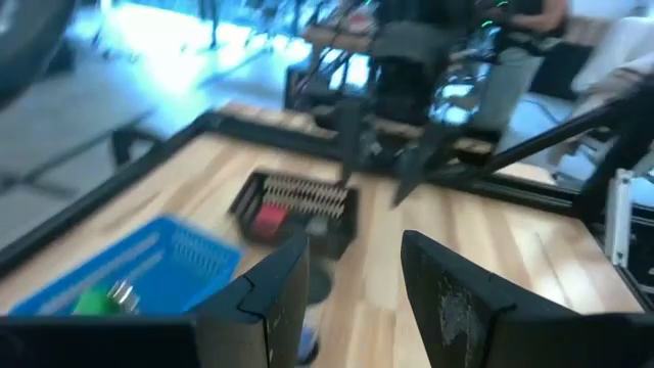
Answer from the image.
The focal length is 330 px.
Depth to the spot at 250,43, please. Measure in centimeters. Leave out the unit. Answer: 451.9
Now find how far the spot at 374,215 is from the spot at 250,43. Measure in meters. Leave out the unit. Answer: 4.631
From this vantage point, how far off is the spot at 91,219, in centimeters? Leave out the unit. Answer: 41.9
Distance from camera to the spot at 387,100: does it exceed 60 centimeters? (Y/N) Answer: N
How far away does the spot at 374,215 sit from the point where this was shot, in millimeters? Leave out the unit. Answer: 510
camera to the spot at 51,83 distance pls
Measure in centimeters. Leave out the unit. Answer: 278.4
